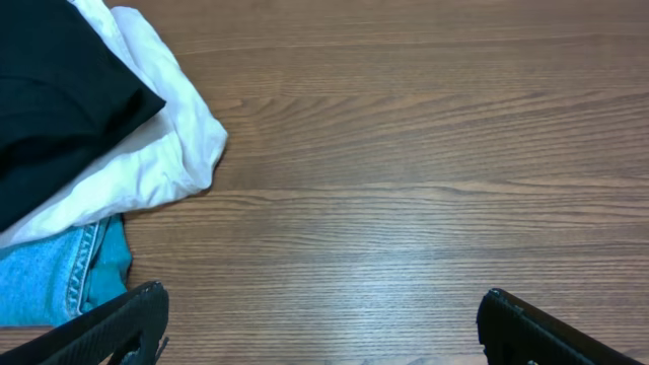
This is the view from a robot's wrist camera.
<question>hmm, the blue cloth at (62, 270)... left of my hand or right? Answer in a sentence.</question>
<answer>The side of the gripper that the blue cloth is on is the left.</answer>
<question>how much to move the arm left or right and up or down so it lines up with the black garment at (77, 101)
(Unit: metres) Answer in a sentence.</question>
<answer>To aim the arm at the black garment at (77, 101), jog it 0.188 m to the left and 0.019 m up.</answer>
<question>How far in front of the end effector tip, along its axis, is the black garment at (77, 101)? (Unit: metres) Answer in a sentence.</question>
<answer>Counting only the direction the gripper points, the black garment at (77, 101) is ahead of the jaw tips by 0.178 m.</answer>
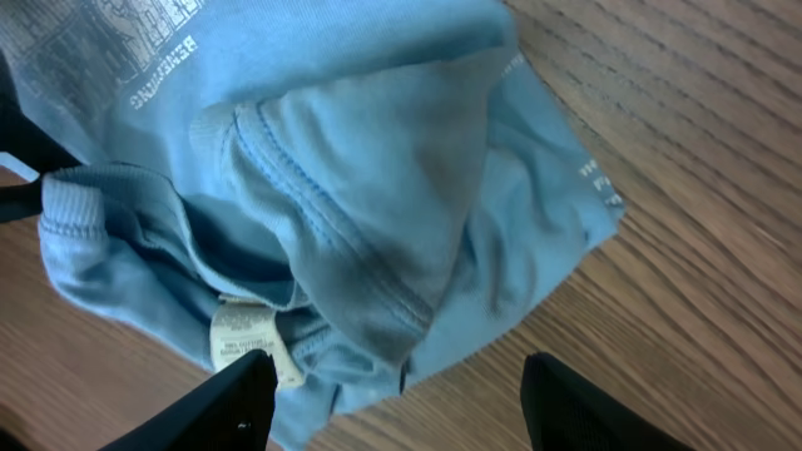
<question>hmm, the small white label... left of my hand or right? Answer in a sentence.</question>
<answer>The side of the gripper that the small white label is on is the left.</answer>
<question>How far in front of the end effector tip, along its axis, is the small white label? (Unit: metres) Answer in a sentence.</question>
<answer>Counting only the direction the gripper points, the small white label is ahead of the jaw tips by 0.047 m.</answer>
